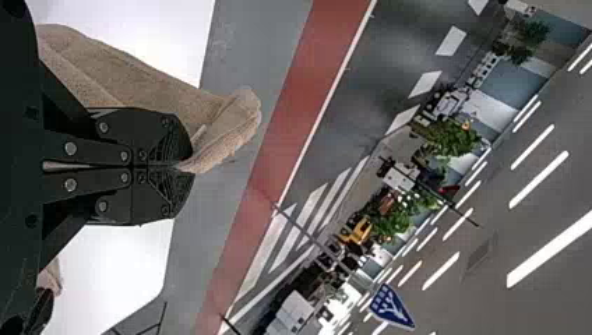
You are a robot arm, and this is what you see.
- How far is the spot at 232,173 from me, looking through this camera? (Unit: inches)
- roughly 102.3in
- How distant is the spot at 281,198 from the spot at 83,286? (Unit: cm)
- roughly 331.5cm
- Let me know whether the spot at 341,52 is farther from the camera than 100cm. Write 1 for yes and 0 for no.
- 1
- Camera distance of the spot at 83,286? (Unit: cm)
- roughly 63.0cm
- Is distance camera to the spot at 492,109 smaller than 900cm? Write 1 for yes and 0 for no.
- 0
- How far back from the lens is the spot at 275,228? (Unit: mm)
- roughly 4540mm
